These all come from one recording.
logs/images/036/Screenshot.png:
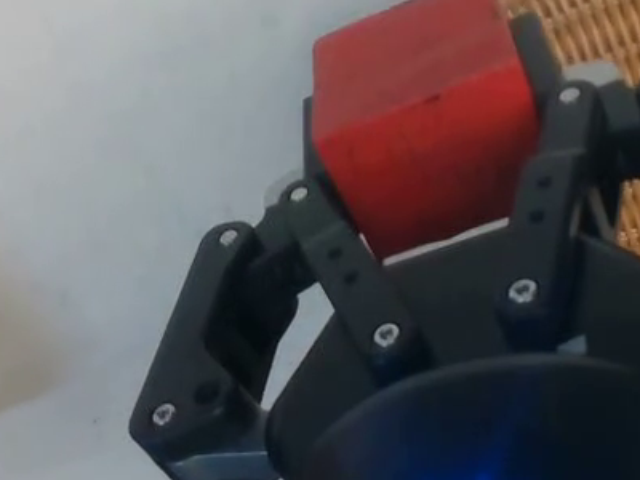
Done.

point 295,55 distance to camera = 423mm
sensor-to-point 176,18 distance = 408mm
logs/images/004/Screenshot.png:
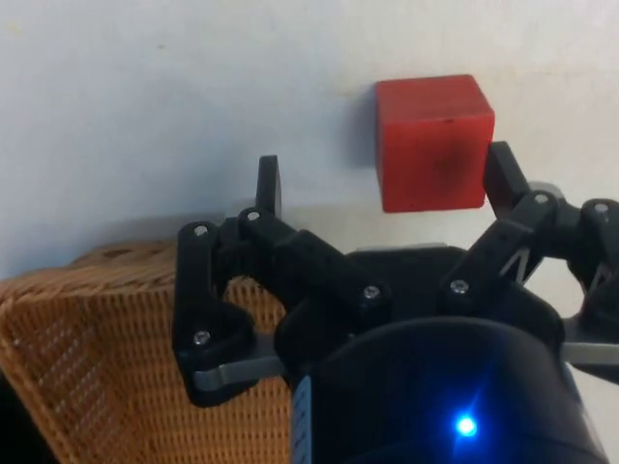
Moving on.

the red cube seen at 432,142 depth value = 260mm
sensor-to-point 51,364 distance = 361mm
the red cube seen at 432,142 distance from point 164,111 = 140mm
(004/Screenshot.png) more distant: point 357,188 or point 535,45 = point 357,188
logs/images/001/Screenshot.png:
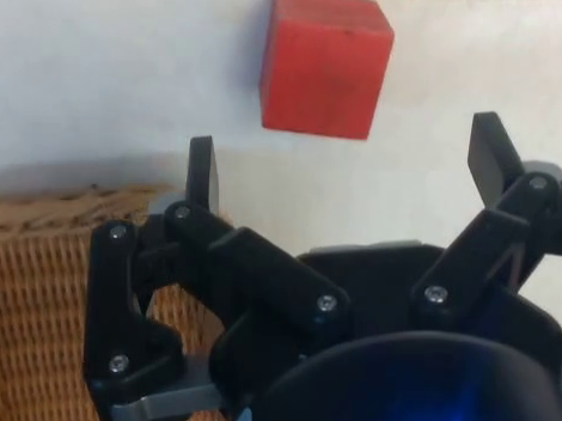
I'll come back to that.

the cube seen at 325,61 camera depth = 311mm
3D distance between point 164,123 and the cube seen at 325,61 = 104mm
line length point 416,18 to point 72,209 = 186mm
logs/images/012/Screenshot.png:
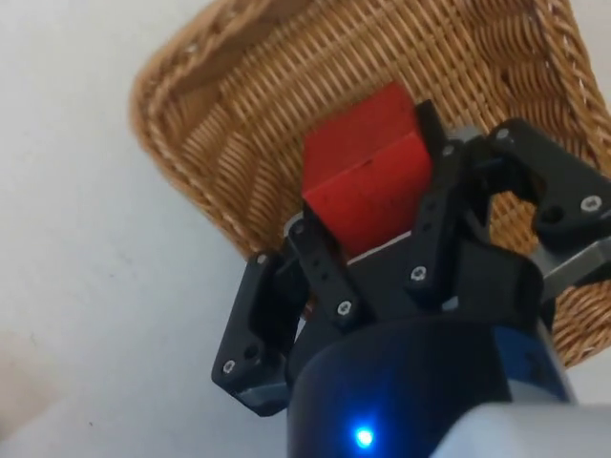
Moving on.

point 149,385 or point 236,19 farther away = point 149,385
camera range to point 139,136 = 266mm
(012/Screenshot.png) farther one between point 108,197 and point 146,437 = point 146,437
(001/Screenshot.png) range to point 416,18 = 357mm
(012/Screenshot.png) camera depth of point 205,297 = 403mm
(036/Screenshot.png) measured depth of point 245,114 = 439mm
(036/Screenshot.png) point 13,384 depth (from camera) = 527mm
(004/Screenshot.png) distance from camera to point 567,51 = 291mm
